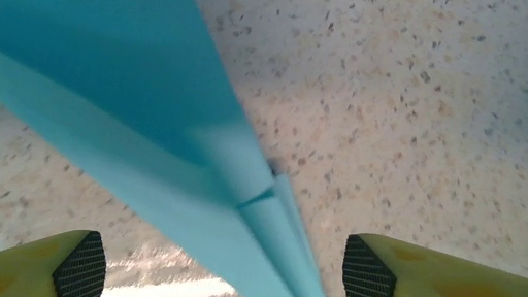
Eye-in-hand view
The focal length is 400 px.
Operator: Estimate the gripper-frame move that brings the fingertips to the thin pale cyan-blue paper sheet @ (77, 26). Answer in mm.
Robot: 46 left; 38 up; 53 forward
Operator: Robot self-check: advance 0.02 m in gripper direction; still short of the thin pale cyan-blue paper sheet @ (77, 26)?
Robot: yes
